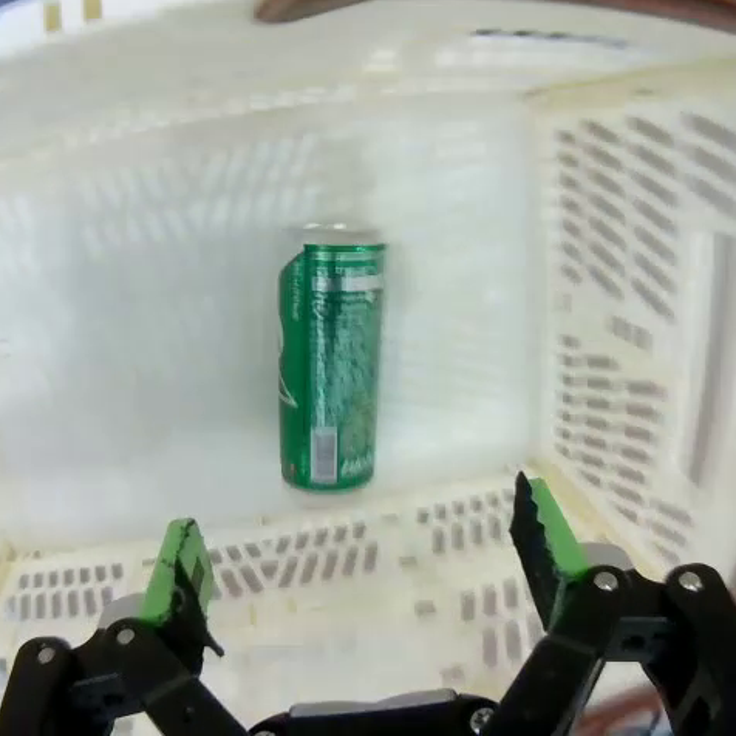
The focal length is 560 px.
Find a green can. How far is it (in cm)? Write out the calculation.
Pixel: (331, 367)
Endpoints: (279, 360), (379, 363)
Apparent span = sqrt((379 - 279)^2 + (363 - 360)^2) = 100 px
Real span ≈ 5.1 cm
Distance from the camera = focal length * real span / apparent span = 560 * 5.1 / 100 = 28.6 cm
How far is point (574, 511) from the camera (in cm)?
29.2
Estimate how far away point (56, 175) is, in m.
0.255
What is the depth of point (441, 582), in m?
0.270
